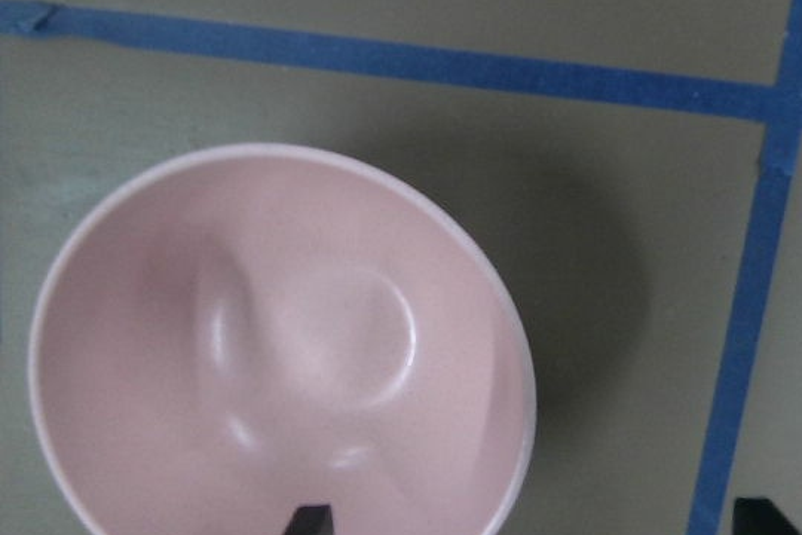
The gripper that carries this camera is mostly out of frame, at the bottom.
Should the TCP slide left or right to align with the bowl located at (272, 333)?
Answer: To reach the bowl located at (272, 333), the hand has to go left.
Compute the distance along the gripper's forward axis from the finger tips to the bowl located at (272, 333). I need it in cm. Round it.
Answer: To be level with the bowl located at (272, 333), the gripper must still advance 6 cm.
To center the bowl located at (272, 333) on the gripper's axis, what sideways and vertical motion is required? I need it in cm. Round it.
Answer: Aligning the claw with the bowl located at (272, 333) in gripper coordinates takes 8 cm to the left and 3 cm up.
